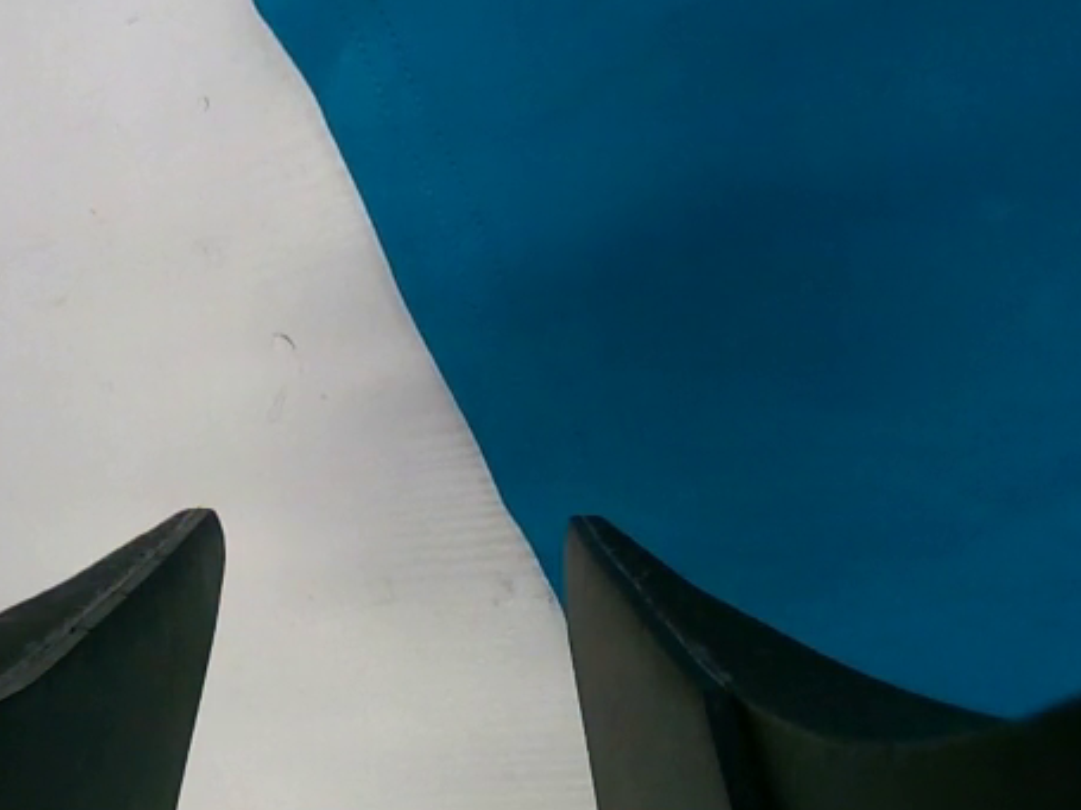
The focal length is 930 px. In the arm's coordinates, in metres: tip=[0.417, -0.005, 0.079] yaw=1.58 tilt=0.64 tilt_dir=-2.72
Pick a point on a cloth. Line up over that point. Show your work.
Cloth: pixel (770, 157)
Spot straight below the gripper: (477, 424)
Gap right in the picture ≈ 0.055 m
Gap up in the picture ≈ 0.058 m
Picture right, in the arm's axes = (cos(yaw), sin(yaw)) = (cos(1.58), sin(1.58)) = (-0.009, 1.000)
Picture up, in the arm's axes = (-sin(yaw), cos(yaw)) = (-1.000, -0.009)
Move = gap right × picture right + gap up × picture up = 0.055 × (-0.009, 1.000) + 0.058 × (-1.000, -0.009) = (-0.058, 0.054) m
Goal = tip + move = (0.417, -0.005) + (-0.058, 0.054) = (0.359, 0.049) m
Length of the move = √((-0.058)² + 0.054²) = 0.079 m
Lined up before moving (within 0.02 m)? 0.079 ≥ 0.02, so no
